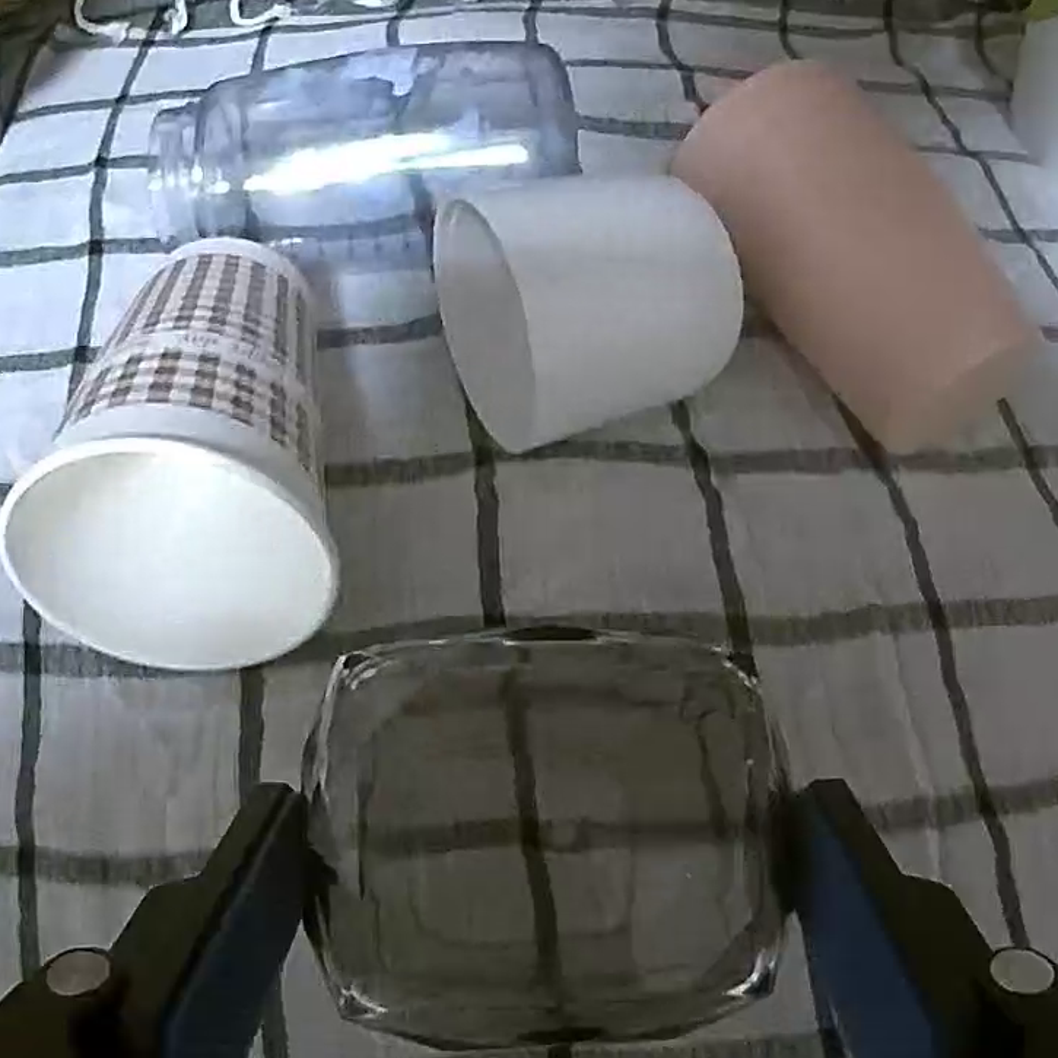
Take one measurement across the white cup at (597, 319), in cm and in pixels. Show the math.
True span ~ 6.1 cm
Endpoints: (550, 180), (629, 412)
Apparent span = sqrt((629 - 550)**2 + (412 - 180)**2) = 245 px
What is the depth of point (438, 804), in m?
0.10
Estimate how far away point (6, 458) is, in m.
0.23
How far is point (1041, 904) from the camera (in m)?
0.19
